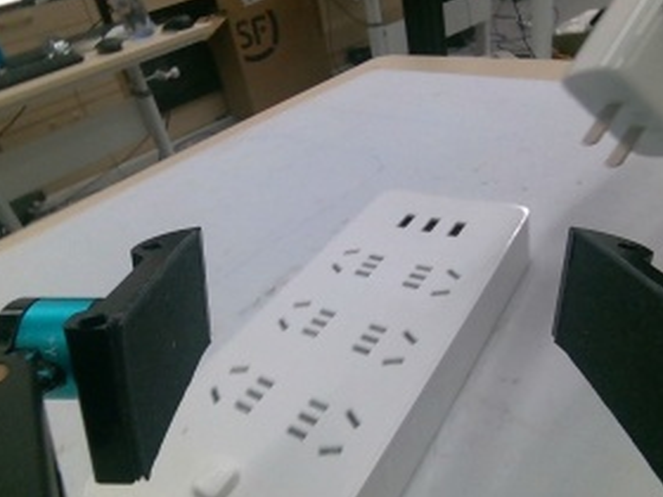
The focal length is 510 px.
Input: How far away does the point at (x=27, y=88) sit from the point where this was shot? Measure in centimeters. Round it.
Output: Around 123 centimeters.
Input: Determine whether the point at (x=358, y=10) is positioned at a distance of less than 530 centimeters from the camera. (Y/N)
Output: Y.
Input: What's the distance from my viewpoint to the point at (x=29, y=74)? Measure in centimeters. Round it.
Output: Around 131 centimeters.
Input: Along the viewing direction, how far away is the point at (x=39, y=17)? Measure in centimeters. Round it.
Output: Around 209 centimeters.
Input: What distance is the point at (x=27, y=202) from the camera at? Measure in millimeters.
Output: Around 1961 millimeters.
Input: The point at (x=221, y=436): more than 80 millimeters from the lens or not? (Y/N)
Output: Y.
